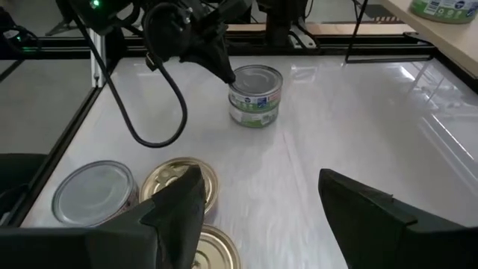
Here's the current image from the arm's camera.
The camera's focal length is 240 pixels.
Which way the silver-lidded tin at 97,193 moves to reach the green-labelled tin at 256,88, left or right in the image: right.
To reach the ridged gold lid at 168,172, the green-labelled tin at 256,88 would have to move horizontally in the image, toward the left.
Vertical direction of the green-labelled tin at 256,88 from the ridged gold lid at 168,172 in the frame: up
the on-screen vertical direction for getting the green-labelled tin at 256,88 to the silver-lidded tin at 97,193 is down
